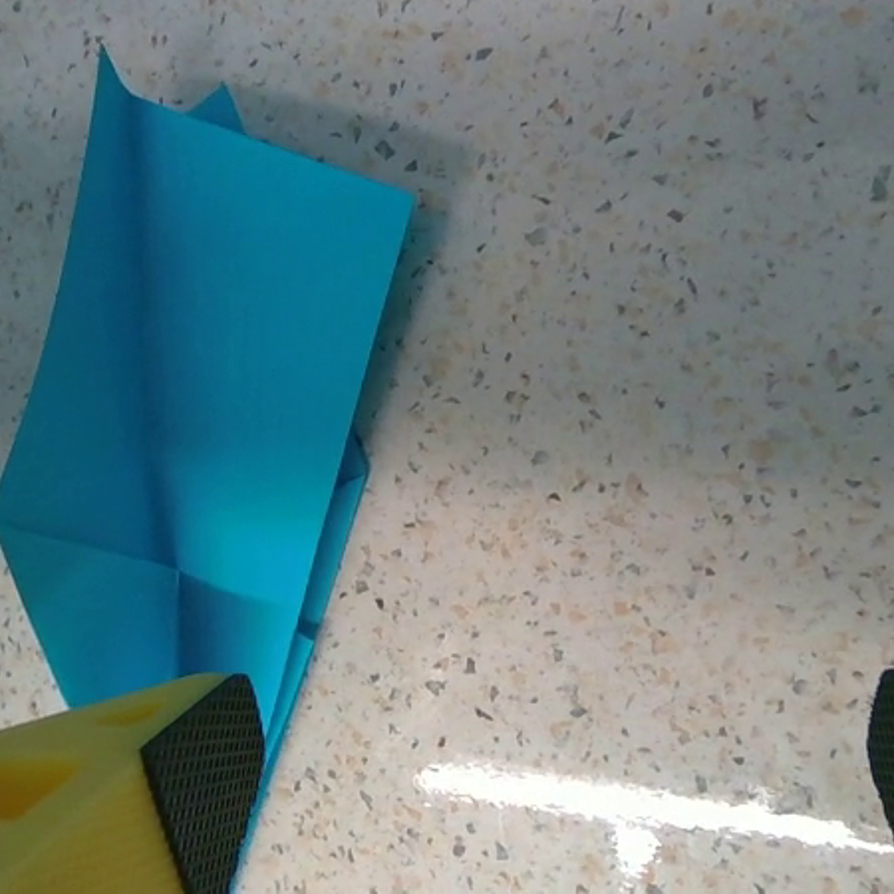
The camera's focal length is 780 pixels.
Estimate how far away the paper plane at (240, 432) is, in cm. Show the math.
Physical size ≈ 7.1 cm
Edges: (34, 383), (361, 461)
Size in pixels = √((361 - 34)² + (461 - 383)²) = 336 px
Depth = focal length × physical size / size in pixels = 780 × 7.1 / 336 = 16.5 cm
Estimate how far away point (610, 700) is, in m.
0.15
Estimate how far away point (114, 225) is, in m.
0.17
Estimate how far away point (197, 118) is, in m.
0.18
